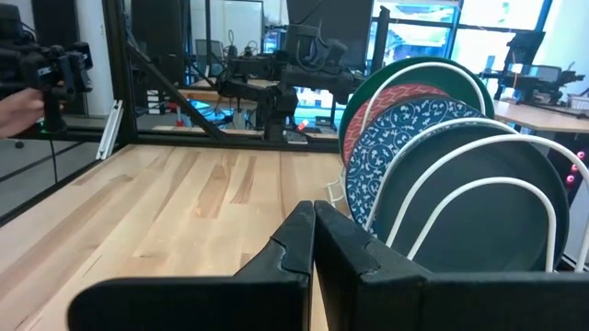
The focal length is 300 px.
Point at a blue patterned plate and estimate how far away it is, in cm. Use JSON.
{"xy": [416, 114], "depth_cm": 37.1}
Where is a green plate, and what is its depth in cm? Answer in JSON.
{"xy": [443, 78], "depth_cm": 45.7}
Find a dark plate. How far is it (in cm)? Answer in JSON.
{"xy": [488, 237], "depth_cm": 30.2}
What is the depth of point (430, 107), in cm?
36.7
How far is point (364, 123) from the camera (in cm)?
43.9
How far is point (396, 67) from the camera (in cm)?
45.4
